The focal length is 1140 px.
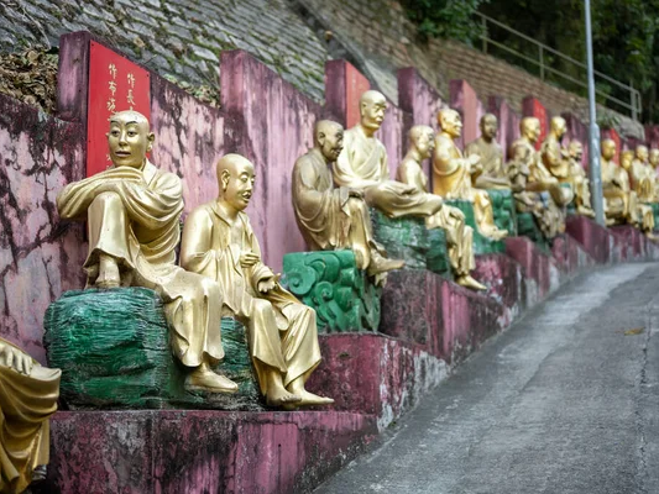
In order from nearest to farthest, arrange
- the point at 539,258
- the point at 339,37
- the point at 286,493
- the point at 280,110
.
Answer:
1. the point at 286,493
2. the point at 280,110
3. the point at 539,258
4. the point at 339,37

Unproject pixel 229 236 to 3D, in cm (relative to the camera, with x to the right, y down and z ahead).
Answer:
(-60, -6, 683)

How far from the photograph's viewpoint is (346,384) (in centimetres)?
758

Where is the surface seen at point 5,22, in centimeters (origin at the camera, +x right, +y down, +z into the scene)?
(-222, -154, 782)

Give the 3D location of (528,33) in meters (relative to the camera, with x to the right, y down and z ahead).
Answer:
(4.02, -4.31, 23.00)

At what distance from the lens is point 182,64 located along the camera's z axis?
9.89 m

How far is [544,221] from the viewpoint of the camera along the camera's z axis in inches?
512

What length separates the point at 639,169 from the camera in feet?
60.5

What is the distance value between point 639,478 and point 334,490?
1686mm

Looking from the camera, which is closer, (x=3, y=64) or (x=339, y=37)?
(x=3, y=64)

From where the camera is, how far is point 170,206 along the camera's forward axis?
20.4ft

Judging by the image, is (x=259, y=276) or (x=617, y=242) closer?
(x=259, y=276)

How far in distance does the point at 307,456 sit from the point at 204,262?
1.26m

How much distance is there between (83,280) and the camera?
650cm

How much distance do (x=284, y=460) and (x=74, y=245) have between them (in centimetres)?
169

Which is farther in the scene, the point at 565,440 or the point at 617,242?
the point at 617,242

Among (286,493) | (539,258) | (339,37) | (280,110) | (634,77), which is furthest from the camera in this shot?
(634,77)

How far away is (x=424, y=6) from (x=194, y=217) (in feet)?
39.9

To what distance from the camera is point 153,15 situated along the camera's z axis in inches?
413

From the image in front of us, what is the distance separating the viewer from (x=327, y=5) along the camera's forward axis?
15664mm

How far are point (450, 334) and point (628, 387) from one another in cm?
165

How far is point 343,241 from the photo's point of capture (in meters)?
8.12

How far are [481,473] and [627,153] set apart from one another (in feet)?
41.7
